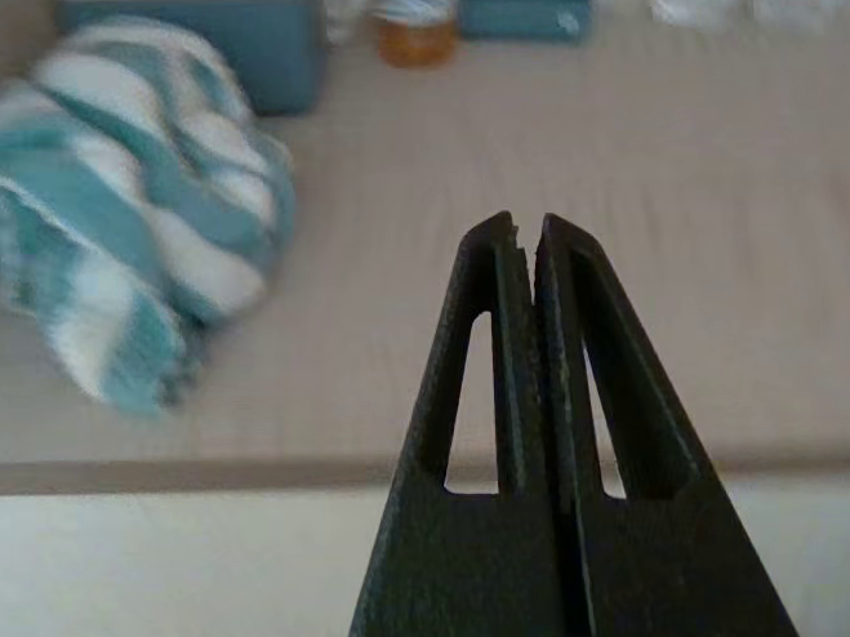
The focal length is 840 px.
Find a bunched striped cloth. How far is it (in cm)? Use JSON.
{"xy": [112, 205], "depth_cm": 37.6}
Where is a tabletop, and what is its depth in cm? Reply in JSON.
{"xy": [657, 225], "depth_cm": 48.4}
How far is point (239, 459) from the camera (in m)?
0.355
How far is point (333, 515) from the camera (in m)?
0.359
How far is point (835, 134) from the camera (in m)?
0.572
